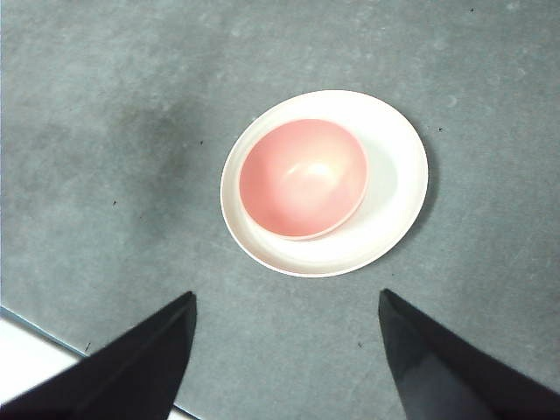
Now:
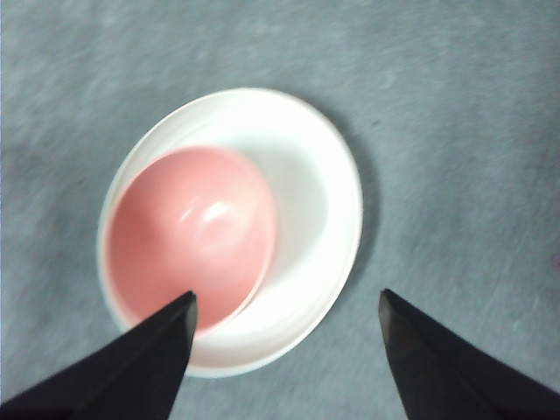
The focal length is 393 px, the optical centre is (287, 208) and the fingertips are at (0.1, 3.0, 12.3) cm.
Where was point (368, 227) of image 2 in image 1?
[428, 198]
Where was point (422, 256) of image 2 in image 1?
[467, 223]
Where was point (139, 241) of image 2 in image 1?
[258, 180]
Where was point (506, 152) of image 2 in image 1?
[535, 161]
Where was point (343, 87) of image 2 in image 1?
[417, 101]
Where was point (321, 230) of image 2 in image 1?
[392, 195]
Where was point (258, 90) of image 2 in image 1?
[355, 93]
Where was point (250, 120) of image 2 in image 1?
[345, 113]
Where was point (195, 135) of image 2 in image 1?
[305, 115]
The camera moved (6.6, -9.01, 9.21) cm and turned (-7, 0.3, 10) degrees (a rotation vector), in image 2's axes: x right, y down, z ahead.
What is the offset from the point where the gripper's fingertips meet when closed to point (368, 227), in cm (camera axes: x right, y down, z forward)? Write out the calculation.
In image 1: (428, 198)
Lens distortion: small
Without the rotation = (428, 198) rotated by (7, -0.3, -10) degrees = (420, 125)
Disparity in y = 125 - 227 = -102 px
Pixels from centre = 125 - 208 = -83 px
Depth = (focal length * move down - pixels from centre * move ahead) / disparity = (393 * (-9.01) - (-83) * 9.21) / (-102) = (-3540.93 - (-764.43)) / (-102) = -2776.5 / (-102) = 27.2 cm
Right of the camera = (x - centre x) * depth / focal length = (368 - 287) * 27.2 / 393 = 5.6 cm
Down from the camera = (y - centre y) * depth / focal length = (227 - 208) * 27.2 / 393 = 1.3 cm
Offset = (right, down, depth) - fingertips = (5.6, 1.3, 27.2) - (0.1, 3.0, 12.3) = (5.5, -1.7, 14.9) cm
Between the fingers? no
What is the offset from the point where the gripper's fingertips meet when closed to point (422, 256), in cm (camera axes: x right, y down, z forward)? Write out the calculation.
In image 1: (467, 223)
Lens distortion: small
Without the rotation = (467, 223) rotated by (7, -0.3, -10) degrees = (462, 144)
Disparity in y = 144 - 256 = -112 px
Pixels from centre = 144 - 208 = -64 px
Depth = (focal length * move down - pixels from centre * move ahead) / disparity = (393 * (-9.01) - (-64) * 9.21) / (-112) = (-3540.93 - (-589.44)) / (-112) = -2951.49 / (-112) = 26.4 cm
Right of the camera = (x - centre x) * depth / focal length = (422 - 287) * 26.4 / 393 = 9.1 cm
Down from the camera = (y - centre y) * depth / focal length = (256 - 208) * 26.4 / 393 = 3.2 cm
Offset = (right, down, depth) - fingertips = (9.1, 3.2, 26.4) - (0.1, 3.0, 12.3) = (9.0, 0.2, 14.1) cm
Between the fingers? no
